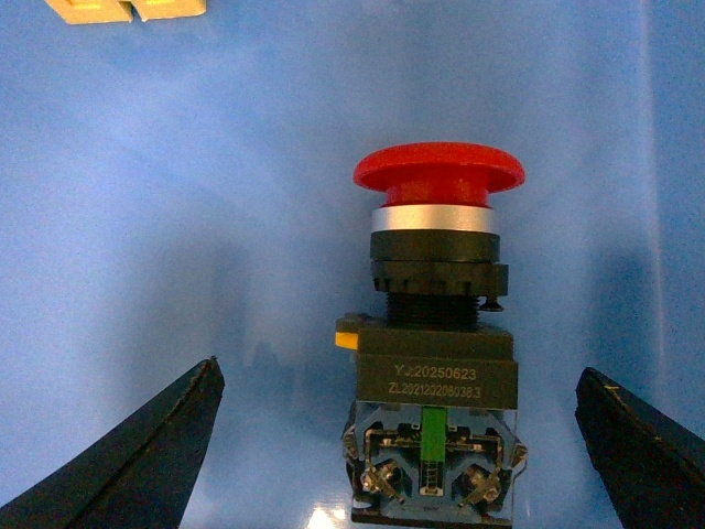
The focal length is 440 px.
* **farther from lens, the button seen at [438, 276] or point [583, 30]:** Point [583, 30]
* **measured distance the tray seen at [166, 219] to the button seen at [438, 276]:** 8.3 centimetres
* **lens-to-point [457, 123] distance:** 12.4 centimetres
